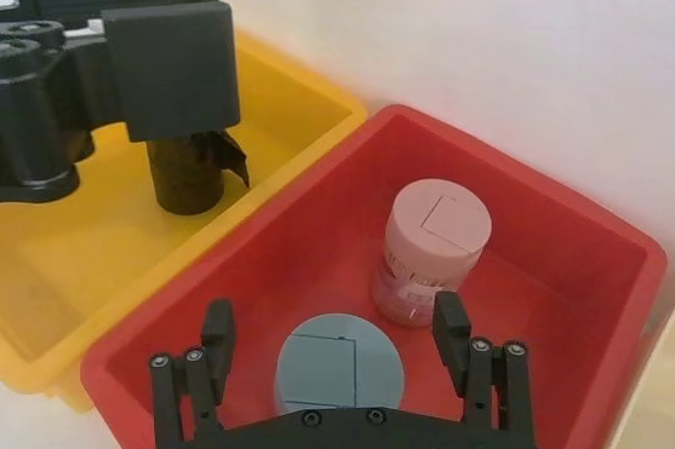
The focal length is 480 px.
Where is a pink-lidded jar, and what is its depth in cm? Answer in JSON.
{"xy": [434, 237], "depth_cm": 22.8}
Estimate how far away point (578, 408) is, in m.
0.196
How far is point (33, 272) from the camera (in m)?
0.290
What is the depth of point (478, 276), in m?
0.309
